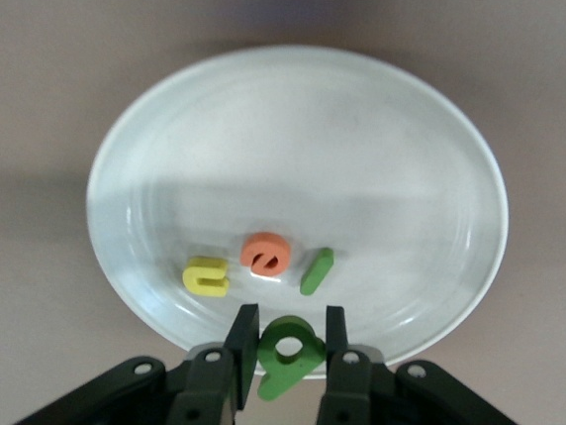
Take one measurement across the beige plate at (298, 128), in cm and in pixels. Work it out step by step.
Real span ≈ 18.7 cm
Opposite edges: (88, 185), (508, 218)
Apparent span = sqrt((508 - 88)^2 + (218 - 185)^2) = 421 px
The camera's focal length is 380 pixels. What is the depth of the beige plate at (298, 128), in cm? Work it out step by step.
Distance = focal length * real span / apparent span = 380 * 18.7 / 421 = 16.9 cm
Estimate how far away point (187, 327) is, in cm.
22.7
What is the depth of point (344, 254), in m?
0.21
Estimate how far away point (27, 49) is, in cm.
16.4
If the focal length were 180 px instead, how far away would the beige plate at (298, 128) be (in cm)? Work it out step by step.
Distance = focal length * real span / apparent span = 180 * 18.7 / 421 = 8.0 cm
